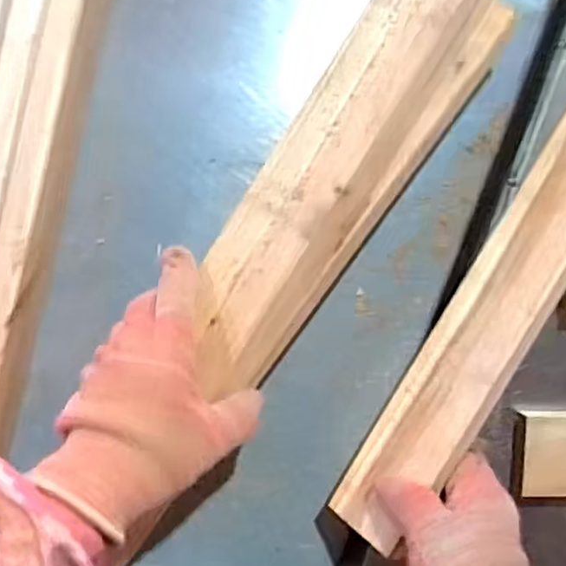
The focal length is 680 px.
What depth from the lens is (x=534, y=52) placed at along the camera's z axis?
1.580 ft

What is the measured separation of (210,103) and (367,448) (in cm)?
25.7

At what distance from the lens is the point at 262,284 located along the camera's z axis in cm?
43.4

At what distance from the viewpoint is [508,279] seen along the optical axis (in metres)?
0.440

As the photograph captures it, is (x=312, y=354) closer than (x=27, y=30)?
No

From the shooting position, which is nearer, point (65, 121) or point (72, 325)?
point (65, 121)

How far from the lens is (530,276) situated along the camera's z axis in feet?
1.413

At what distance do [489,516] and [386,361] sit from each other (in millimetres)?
131

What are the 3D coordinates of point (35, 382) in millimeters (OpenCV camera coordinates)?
(-167, 69, 480)

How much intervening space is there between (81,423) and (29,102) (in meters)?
0.187

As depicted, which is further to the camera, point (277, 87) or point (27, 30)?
point (277, 87)

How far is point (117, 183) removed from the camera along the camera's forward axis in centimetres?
48.2

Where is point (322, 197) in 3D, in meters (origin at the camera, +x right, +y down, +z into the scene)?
(0.025, -0.053, 0.433)

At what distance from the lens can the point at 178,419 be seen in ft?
1.281

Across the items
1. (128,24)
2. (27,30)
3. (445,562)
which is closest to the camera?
(445,562)

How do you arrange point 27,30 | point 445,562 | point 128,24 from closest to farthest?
1. point 445,562
2. point 27,30
3. point 128,24

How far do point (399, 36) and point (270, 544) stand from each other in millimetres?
364

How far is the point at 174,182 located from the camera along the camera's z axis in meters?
0.483

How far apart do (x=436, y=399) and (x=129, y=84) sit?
29.0 cm

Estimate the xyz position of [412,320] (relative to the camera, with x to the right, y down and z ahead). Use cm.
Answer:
(9.2, 2.7, 48.1)

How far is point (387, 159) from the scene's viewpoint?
1.438ft

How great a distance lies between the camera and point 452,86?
0.442 metres

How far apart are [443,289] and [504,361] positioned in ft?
0.271
